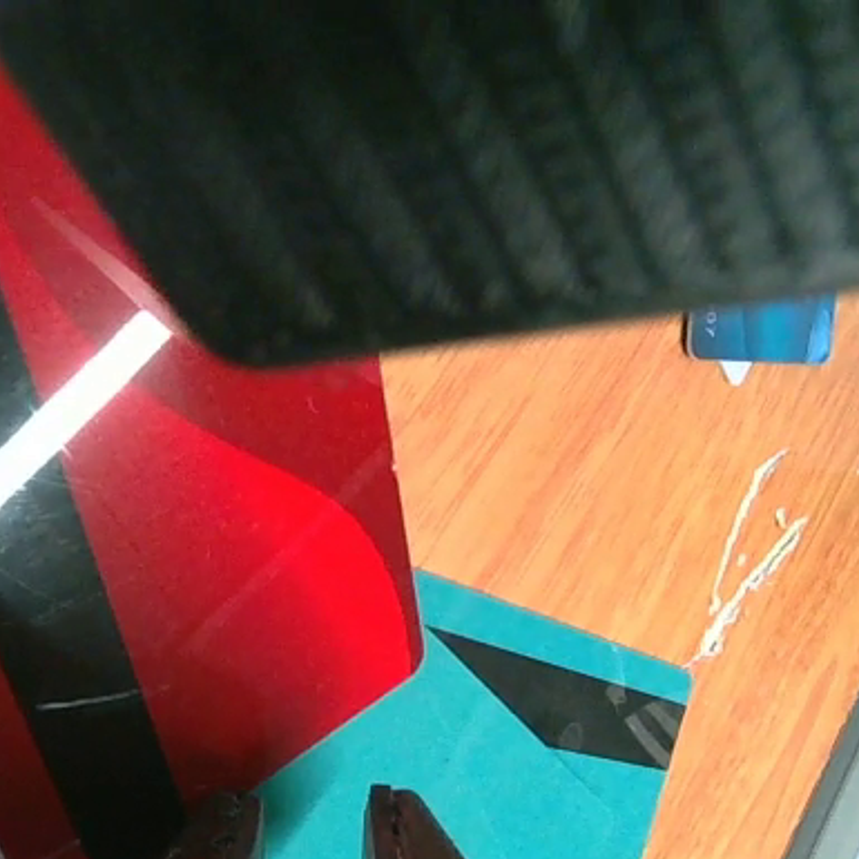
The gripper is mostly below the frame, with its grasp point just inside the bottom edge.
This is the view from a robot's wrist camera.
Input: Horizontally speaking, is the red card at (126,541) right of the tool tip? (Y/N)
Output: N
Input: wrist view, how much up or down to line the jaws with the red card at (126,541) (cm)?
Output: up by 3.7 cm
